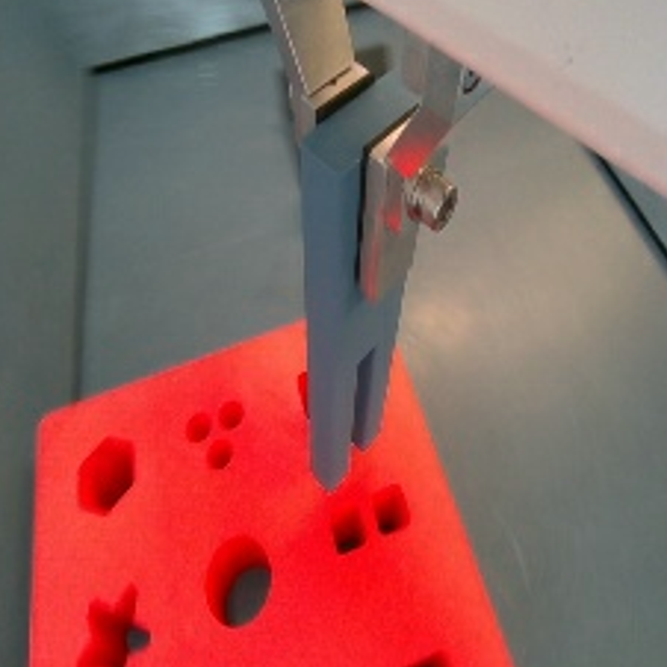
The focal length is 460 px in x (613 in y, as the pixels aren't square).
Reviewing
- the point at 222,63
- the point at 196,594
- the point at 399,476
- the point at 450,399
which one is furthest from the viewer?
the point at 222,63

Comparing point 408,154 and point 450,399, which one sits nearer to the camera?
point 408,154

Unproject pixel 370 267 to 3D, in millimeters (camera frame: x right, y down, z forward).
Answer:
(10, -14, 128)

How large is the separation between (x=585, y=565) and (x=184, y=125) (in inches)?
18.52

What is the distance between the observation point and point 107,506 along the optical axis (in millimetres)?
295

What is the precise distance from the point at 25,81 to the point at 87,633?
15.93 inches

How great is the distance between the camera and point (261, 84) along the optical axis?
0.523 meters

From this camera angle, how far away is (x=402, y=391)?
29.2cm

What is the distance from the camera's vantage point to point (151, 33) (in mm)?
539

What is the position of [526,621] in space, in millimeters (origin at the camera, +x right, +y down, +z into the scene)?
(117, 131, 277)

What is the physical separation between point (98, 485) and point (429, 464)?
20.6 cm

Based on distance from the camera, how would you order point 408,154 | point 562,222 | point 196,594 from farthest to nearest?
1. point 562,222
2. point 196,594
3. point 408,154

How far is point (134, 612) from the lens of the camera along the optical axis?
0.249 meters

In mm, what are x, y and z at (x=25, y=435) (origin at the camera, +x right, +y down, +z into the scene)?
(-207, 51, 305)

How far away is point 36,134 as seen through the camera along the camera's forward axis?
1.397ft

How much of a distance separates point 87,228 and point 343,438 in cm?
34.4

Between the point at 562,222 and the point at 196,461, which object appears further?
the point at 562,222

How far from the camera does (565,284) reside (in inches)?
15.29

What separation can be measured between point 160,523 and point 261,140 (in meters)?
0.321

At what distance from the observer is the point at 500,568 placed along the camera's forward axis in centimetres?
29.1

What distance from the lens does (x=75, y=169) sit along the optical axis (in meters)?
0.443

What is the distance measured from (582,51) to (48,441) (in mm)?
314

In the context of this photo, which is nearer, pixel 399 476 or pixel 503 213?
pixel 399 476
